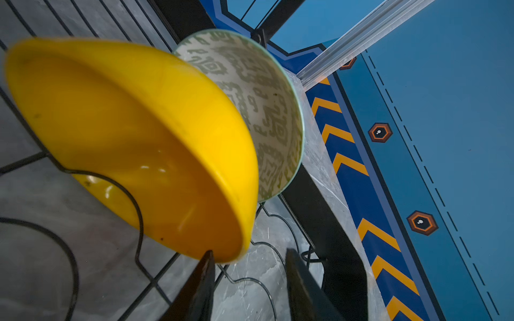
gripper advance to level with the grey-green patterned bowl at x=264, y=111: 6.5 centimeters
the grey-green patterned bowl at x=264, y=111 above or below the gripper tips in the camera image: above
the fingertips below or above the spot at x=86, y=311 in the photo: above
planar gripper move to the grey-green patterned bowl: right by 0.8 centimeters, up by 5.8 centimeters
